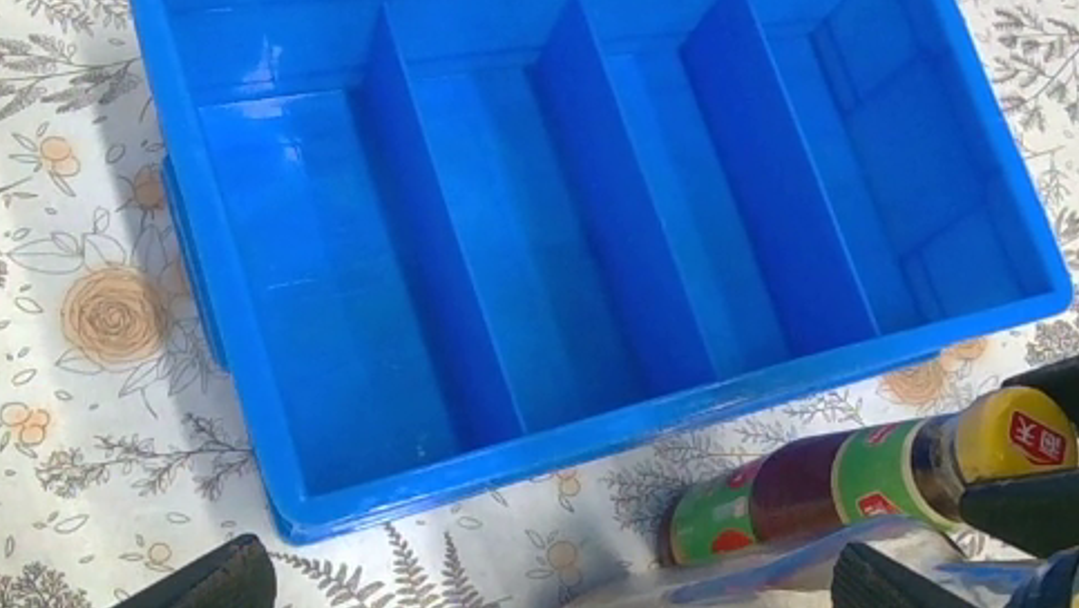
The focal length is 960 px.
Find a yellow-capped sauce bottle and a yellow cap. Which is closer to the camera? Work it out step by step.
Yellow-capped sauce bottle: pixel (838, 479), depth ≈ 30.7 cm
Yellow cap: pixel (1015, 437), depth ≈ 25.0 cm
Comparison: 25.0 < 30.7
Closer to the camera: yellow cap
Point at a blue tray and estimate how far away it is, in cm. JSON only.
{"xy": [595, 173], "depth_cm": 42.0}
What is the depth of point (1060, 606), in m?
0.162
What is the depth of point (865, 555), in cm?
13.7
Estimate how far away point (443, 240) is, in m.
0.367
